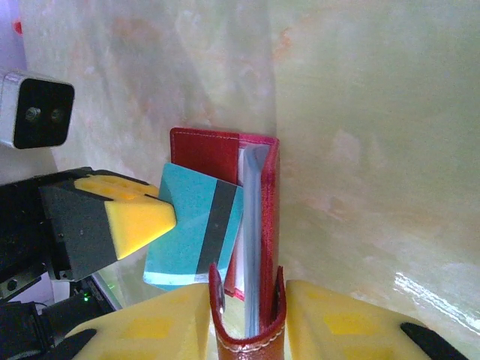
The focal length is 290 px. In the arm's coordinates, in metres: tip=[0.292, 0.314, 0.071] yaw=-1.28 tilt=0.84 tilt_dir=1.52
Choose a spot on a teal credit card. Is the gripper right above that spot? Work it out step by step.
Teal credit card: at (207, 202)
Spot straight below the gripper: (338, 243)
Error right in the picture ~ -0.076 m
Error up in the picture ~ 0.009 m
Picture right, in the arm's axes = (cos(yaw), sin(yaw)) = (cos(-1.28), sin(-1.28)) = (0.287, -0.958)
Picture up, in the arm's axes = (-sin(yaw), cos(yaw)) = (0.958, 0.287)
Move = error right * picture right + error up * picture up = -0.076 * (0.287, -0.958) + 0.009 * (0.958, 0.287) = (-0.013, 0.075) m
Target = tip + move = (0.292, 0.314) + (-0.013, 0.075) = (0.279, 0.389) m
Distance to move = sqrt((-0.013)**2 + 0.075**2) = 0.076 m
Lined up (within 0.02 m)? 0.076 >= 0.02, so no
